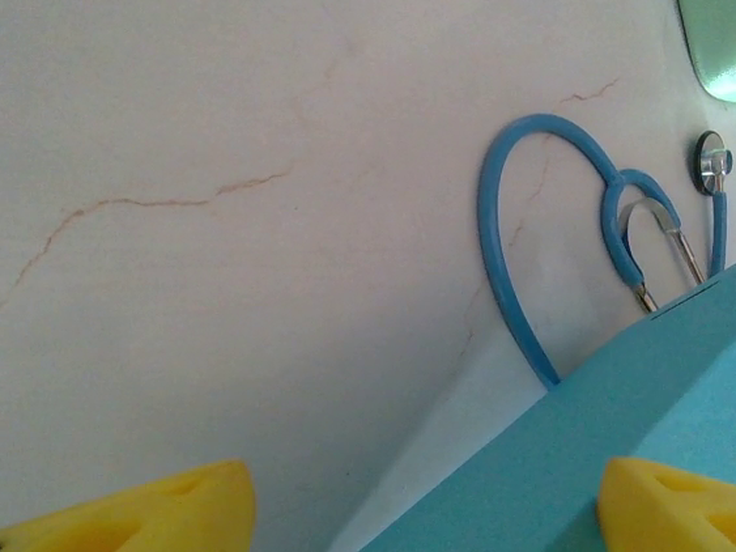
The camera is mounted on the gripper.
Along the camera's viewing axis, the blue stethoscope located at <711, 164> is 35.5 cm out.
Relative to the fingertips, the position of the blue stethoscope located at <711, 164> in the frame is higher.
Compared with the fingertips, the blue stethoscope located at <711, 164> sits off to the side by 20.1 cm to the right.
